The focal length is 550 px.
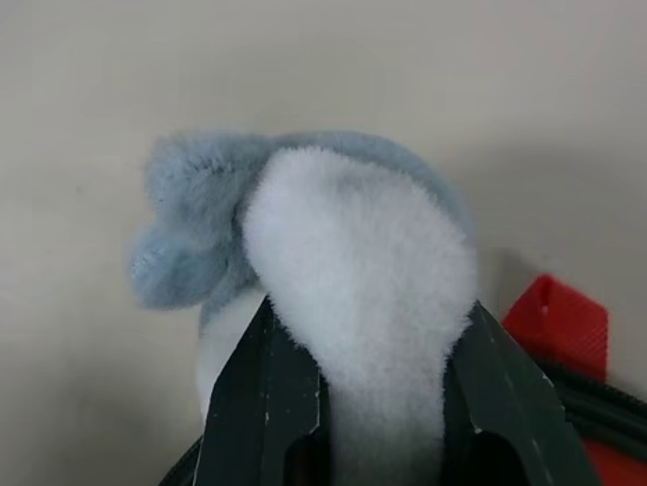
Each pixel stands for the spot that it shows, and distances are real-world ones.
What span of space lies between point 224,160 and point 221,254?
0.015 metres

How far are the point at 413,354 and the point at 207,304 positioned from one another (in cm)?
4.1

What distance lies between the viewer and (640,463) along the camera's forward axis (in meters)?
0.123

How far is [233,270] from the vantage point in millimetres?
88

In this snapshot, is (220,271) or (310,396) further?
(220,271)

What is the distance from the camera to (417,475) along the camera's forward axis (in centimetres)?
6.5

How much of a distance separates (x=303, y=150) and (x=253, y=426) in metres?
0.039

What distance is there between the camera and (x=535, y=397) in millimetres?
64

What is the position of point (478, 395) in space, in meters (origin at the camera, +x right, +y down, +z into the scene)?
(0.017, 0.017, 0.062)

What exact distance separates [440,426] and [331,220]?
2.8 centimetres

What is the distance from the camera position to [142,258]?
81 millimetres

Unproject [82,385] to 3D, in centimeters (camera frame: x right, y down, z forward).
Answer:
(-8.7, 5.1, 19.4)

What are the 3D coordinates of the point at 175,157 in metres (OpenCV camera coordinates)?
(-0.021, -0.012, 0.077)

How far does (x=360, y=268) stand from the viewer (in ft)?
0.217

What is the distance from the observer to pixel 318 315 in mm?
66

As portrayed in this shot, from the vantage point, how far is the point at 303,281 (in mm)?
67

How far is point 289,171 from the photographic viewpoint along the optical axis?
75mm
